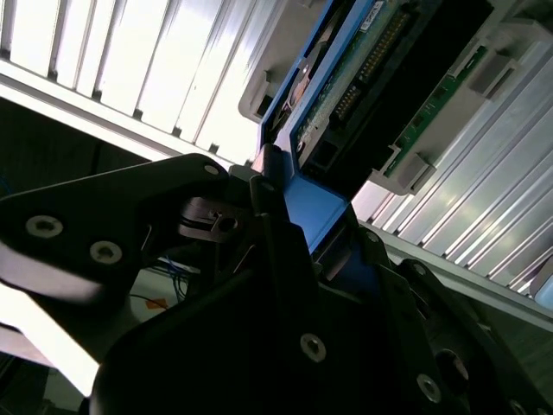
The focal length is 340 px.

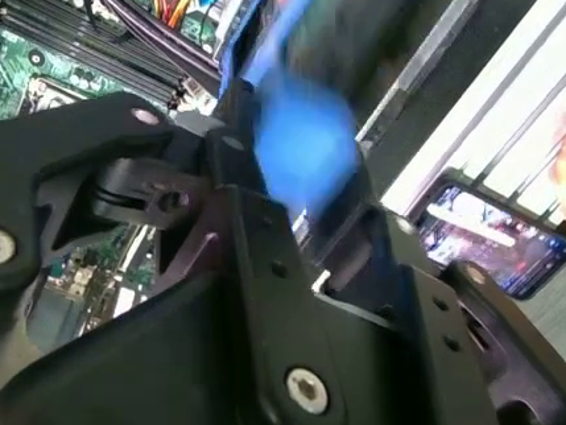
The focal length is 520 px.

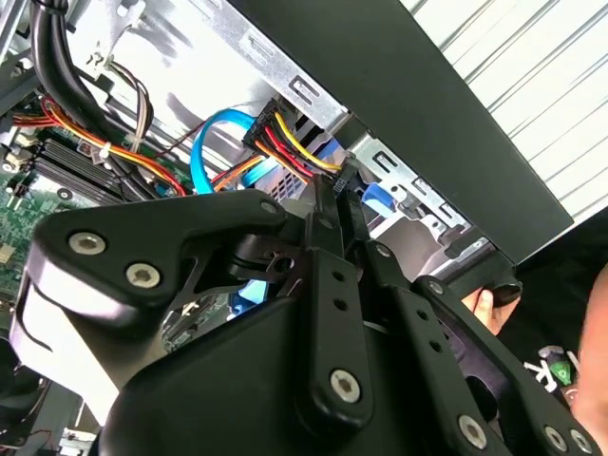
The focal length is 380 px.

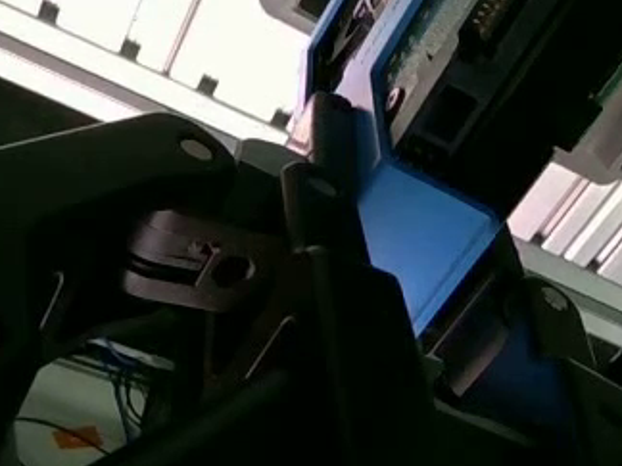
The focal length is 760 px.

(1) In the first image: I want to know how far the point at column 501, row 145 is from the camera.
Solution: ~35.6 cm.
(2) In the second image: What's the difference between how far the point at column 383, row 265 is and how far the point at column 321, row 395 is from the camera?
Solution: ~4.3 cm.
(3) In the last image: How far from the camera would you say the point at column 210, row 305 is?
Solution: ~11.1 cm.
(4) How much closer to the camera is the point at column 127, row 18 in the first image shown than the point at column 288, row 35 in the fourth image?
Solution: 7.4 cm.
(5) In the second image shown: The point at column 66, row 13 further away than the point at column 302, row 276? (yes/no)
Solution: Yes.
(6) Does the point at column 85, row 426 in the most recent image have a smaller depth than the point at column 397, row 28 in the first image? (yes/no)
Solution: No.
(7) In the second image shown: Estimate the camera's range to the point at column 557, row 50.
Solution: ~40.2 cm.
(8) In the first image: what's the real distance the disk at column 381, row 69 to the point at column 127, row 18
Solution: ~26.1 cm.
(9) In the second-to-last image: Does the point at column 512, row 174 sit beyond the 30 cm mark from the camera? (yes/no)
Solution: No.
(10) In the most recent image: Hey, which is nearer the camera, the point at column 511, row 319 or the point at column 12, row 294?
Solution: The point at column 12, row 294.
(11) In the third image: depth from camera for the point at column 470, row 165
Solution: ~16.1 cm.
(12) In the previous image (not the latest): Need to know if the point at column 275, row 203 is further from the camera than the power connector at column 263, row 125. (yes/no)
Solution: No.
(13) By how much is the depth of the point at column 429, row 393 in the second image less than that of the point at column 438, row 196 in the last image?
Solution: 5.0 cm.
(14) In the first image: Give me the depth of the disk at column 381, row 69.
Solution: ~11.9 cm.
